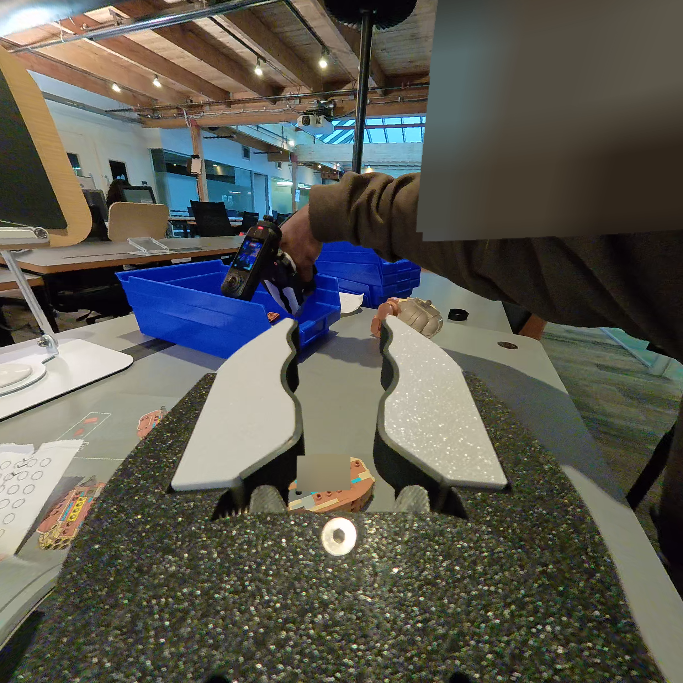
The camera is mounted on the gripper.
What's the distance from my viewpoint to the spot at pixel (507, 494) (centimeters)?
6.0 cm
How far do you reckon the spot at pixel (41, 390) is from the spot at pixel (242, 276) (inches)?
10.2 in
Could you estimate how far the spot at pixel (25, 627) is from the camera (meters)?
0.147 m
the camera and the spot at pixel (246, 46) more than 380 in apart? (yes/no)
no
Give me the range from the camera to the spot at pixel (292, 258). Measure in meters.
0.449 m
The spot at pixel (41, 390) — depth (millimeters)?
324 mm
